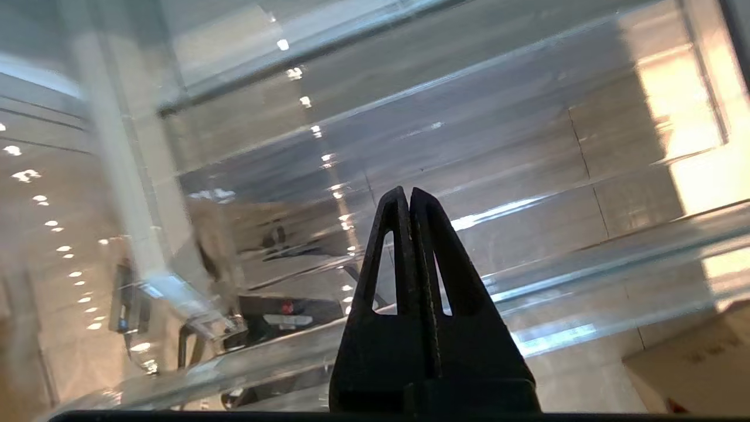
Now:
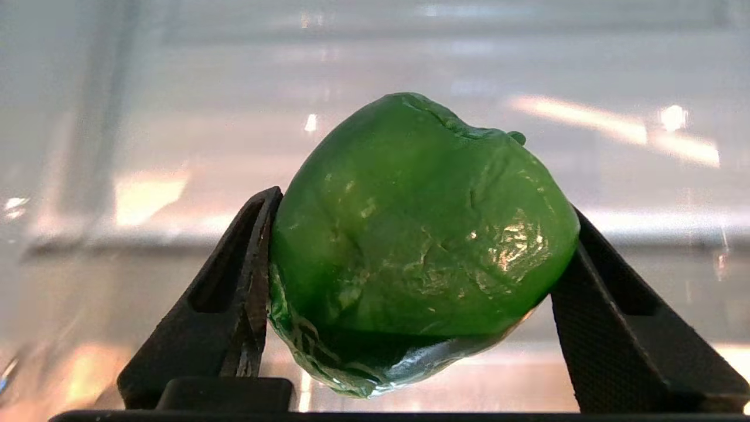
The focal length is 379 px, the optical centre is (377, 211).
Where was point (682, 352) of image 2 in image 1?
on the gripper
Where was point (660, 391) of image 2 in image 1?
on the gripper
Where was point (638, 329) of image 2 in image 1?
on the gripper
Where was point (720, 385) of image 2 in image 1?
on the gripper
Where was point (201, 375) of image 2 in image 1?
on the gripper
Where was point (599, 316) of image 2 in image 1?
on the gripper
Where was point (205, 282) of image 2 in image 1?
on the gripper
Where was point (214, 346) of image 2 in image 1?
on the gripper
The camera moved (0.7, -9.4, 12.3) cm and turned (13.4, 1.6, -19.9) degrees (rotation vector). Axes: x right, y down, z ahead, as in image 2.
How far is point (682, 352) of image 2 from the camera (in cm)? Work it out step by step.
In image 1: it moves with the camera, so can't triangulate
Depth ≈ 7.1 cm
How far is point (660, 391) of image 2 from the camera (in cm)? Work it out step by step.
In image 1: it moves with the camera, so can't triangulate
Depth ≈ 6.6 cm
